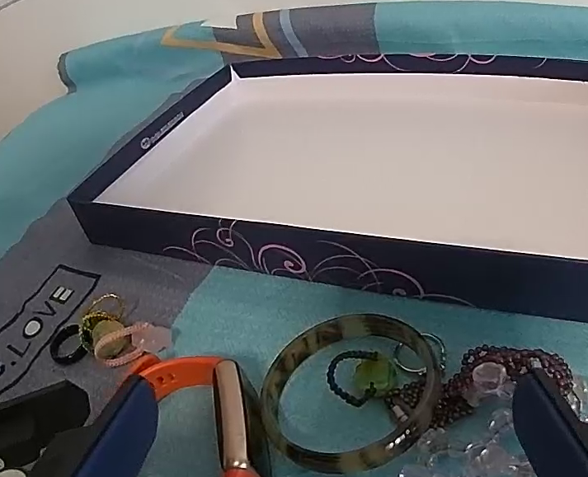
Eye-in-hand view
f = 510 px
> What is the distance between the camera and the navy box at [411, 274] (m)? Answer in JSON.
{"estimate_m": 0.186}
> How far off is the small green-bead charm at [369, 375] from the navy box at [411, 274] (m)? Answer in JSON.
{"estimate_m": 0.043}
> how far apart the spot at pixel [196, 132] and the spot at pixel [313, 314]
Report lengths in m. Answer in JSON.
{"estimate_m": 0.202}
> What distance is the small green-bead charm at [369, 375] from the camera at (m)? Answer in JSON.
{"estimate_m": 0.166}
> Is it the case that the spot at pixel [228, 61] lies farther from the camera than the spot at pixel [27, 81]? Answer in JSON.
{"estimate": false}
